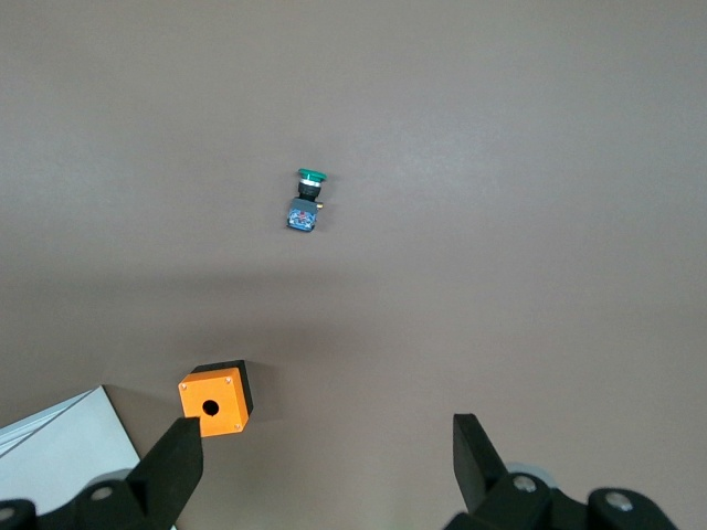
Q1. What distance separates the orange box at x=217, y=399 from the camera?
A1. 0.557 m

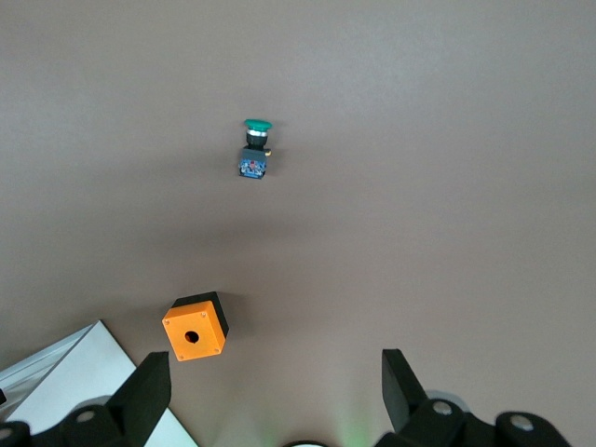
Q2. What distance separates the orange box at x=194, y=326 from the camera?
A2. 0.547 m

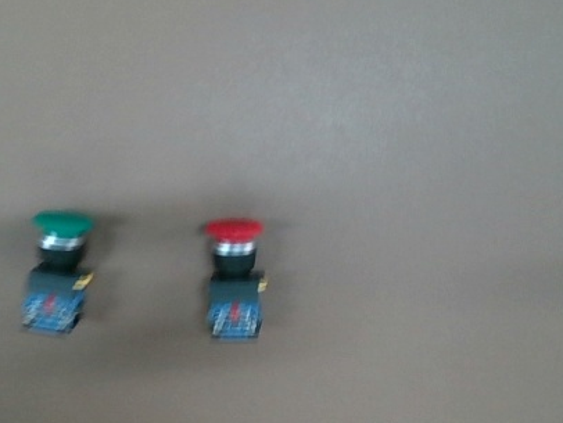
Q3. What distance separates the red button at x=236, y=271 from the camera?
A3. 0.363 m

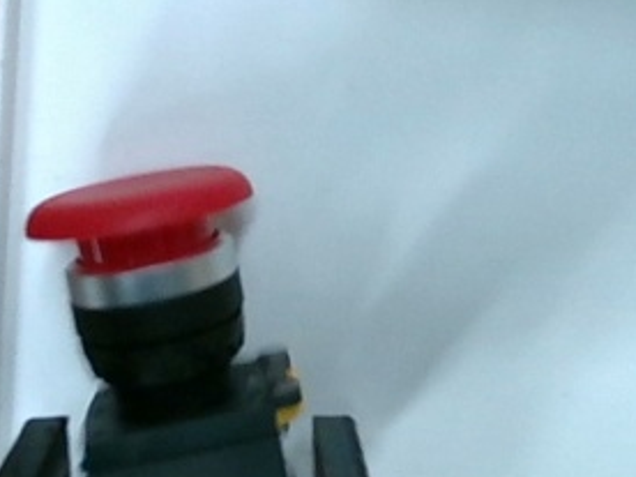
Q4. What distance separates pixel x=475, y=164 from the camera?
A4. 0.173 m

